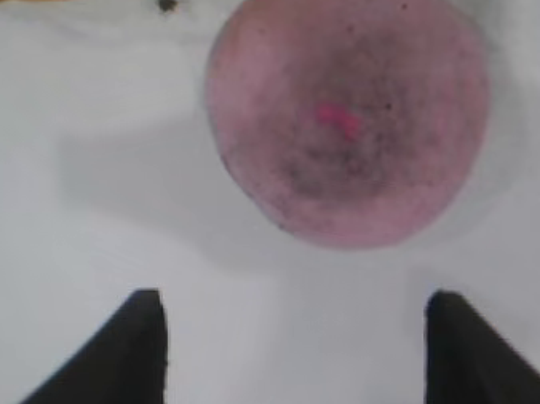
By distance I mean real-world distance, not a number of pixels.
<question>What distance separates the spot at pixel (539, 139) from the spot at pixel (302, 114)?</question>
<answer>approx. 9.4 cm</answer>
<question>What distance separates the spot at pixel (219, 251) from the spot at pixel (91, 147)?</question>
<answer>approx. 4.9 cm</answer>
<question>What distance separates the spot at pixel (176, 232) from the spot at pixel (392, 321)?</question>
<answer>approx. 7.0 cm</answer>
<question>Guess how far the spot at pixel (318, 379) is from the lens.</question>
<answer>approx. 25.8 cm</answer>
<question>Depth to the spot at pixel (176, 232), please.</question>
<answer>approx. 24.9 cm</answer>
